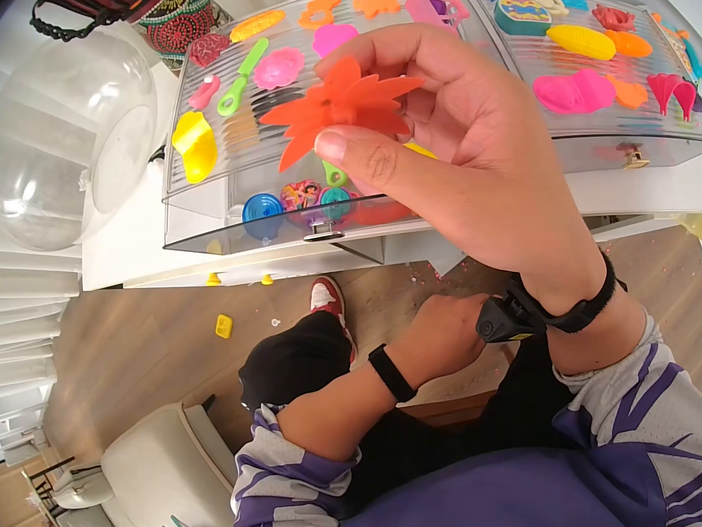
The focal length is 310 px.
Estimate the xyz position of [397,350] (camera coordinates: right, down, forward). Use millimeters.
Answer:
(52, 100, 341)

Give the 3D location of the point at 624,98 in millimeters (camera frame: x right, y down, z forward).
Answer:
(257, -171, 174)

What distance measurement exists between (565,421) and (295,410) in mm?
327

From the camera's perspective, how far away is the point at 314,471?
304 millimetres

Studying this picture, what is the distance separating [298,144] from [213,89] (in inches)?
8.71

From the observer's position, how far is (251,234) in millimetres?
365

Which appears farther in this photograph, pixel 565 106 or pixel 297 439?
pixel 297 439

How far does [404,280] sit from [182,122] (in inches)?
33.32

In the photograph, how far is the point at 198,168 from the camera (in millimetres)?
255

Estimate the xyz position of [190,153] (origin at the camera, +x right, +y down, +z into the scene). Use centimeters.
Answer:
(-15.9, -10.8, 25.7)

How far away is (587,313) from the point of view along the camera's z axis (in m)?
0.158

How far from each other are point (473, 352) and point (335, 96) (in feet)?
1.090

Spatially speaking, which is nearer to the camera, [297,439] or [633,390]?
[633,390]

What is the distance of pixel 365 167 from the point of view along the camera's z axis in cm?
12.4

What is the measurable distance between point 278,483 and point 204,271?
43.2cm

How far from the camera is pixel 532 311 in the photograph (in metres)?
0.189

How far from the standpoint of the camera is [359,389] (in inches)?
13.10

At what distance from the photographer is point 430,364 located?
33.1cm

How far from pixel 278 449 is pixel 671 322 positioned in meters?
1.588

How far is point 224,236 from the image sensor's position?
38.2 centimetres
